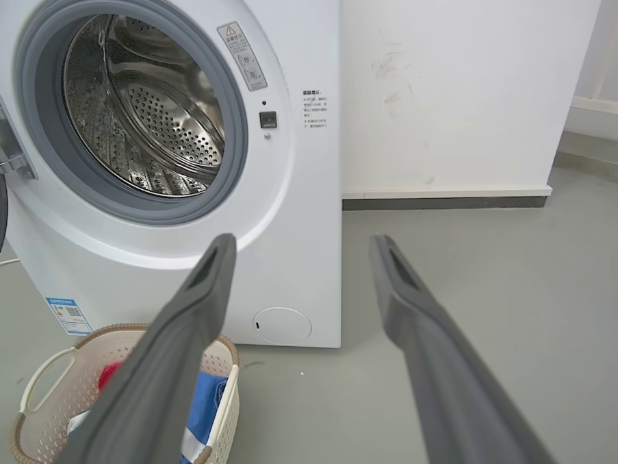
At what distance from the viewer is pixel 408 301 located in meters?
0.085

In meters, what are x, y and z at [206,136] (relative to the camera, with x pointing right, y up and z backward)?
(-0.265, 0.247, -0.855)

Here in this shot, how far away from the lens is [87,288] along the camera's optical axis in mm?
638

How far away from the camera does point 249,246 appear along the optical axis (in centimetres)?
54.7

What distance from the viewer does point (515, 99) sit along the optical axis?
0.956 meters

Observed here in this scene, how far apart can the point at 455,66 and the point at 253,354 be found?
90.4 cm

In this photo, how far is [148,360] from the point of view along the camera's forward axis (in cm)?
6.8

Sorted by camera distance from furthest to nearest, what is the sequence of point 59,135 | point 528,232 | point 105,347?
point 528,232
point 105,347
point 59,135

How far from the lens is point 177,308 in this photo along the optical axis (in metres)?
0.081

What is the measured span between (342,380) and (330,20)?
59.1cm

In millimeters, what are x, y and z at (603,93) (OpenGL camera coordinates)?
(1173, 551, -1332)

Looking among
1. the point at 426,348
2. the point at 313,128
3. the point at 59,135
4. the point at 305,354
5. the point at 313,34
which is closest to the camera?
the point at 426,348

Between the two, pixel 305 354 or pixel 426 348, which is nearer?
pixel 426 348

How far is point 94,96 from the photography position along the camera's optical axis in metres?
0.740

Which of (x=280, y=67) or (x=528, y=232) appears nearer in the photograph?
(x=280, y=67)

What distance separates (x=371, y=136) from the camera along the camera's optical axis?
1046 millimetres

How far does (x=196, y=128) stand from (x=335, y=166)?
1.748ft

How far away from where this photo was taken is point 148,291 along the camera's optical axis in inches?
24.55

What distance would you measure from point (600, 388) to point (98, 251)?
93.0 cm

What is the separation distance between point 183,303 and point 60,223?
0.628 meters

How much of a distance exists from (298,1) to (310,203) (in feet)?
0.817

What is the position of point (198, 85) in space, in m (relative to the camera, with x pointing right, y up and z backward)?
(-0.263, 0.349, -0.784)

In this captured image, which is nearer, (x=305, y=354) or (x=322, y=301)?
(x=322, y=301)
